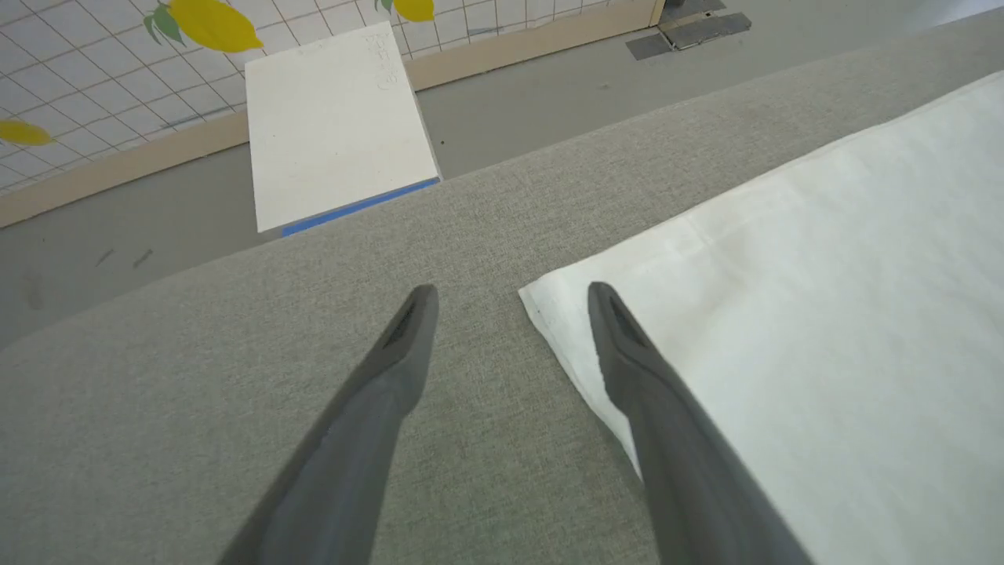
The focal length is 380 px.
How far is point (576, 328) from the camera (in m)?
0.159
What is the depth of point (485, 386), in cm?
15.6
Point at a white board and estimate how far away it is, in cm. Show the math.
Pixel: (338, 118)
Edge pixels: (250, 154), (416, 99)
Apparent size = √((416 - 250)² + (154 - 99)²) = 175 px
Actual size ≈ 22.7 cm
Depth = focal length × actual size / apparent size = 380 × 22.7 / 175 = 49.3 cm
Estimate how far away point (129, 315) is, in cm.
19.3
